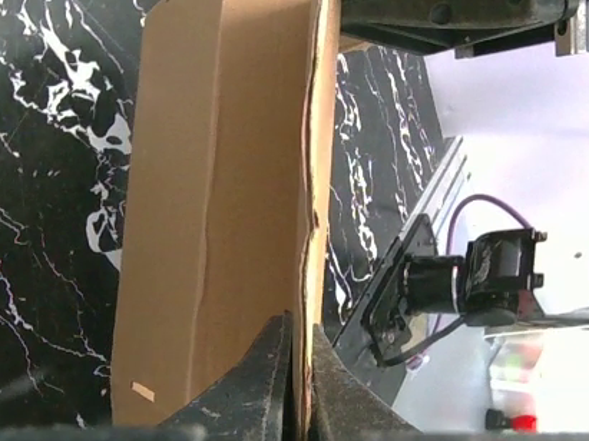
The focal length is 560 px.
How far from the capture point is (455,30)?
0.238 metres

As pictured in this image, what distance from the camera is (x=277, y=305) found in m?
0.188

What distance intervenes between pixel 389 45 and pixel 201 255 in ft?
0.429

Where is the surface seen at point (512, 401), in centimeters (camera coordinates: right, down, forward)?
(35.3, 29.3, 88.3)

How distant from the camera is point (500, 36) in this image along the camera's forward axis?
0.791ft

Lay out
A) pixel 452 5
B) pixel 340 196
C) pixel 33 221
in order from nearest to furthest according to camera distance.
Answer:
pixel 452 5 < pixel 33 221 < pixel 340 196

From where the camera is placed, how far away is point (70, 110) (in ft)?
0.916

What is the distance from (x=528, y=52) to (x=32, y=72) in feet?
2.019

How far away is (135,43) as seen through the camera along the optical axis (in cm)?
31.7

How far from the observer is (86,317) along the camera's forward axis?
0.905 feet

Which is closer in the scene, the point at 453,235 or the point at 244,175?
the point at 244,175

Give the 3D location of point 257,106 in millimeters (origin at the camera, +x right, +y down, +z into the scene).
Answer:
(-12, -38, 192)

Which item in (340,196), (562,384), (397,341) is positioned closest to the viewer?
(340,196)

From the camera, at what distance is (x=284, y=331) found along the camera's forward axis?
0.425 ft

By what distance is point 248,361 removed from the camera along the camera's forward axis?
0.108m

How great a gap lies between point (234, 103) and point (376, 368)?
414 millimetres

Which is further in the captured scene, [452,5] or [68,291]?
[68,291]

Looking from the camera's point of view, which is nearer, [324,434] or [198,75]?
[324,434]

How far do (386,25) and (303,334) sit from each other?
0.166m

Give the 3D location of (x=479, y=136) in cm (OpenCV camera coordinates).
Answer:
(25.9, -11.7, 79.4)

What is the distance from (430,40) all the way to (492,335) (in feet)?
2.448

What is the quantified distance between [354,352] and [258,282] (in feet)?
1.137

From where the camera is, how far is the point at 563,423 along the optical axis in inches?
34.93
